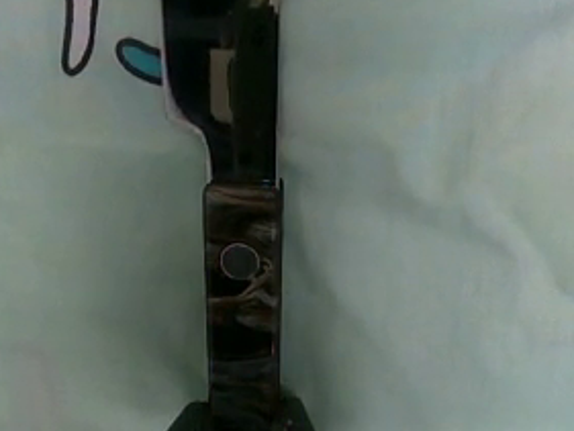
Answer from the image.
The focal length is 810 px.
Let me know the depth of point (x=483, y=43). [cm] Digits only. -> 11.8
the depth at point (x=148, y=33) in cm? Digits only. -> 12.3
What's the distance from my viewpoint to point (x=464, y=382) in cm? Digits only. -> 13.8
Tell me the distance from the viewpoint to point (x=141, y=209). [cm] Digits only. -> 13.4
What's the range from the camera to point (x=325, y=233) in cm? Digits only. -> 13.1
What is the true 3D distance from point (x=141, y=209) to point (x=483, y=43) in cm? Digits only. -> 5.9
Where along the depth axis is point (x=440, y=250), counting from the camera in cm? Digits only. -> 13.0
Is point (x=154, y=66) out past 30 centimetres from the camera? -> no
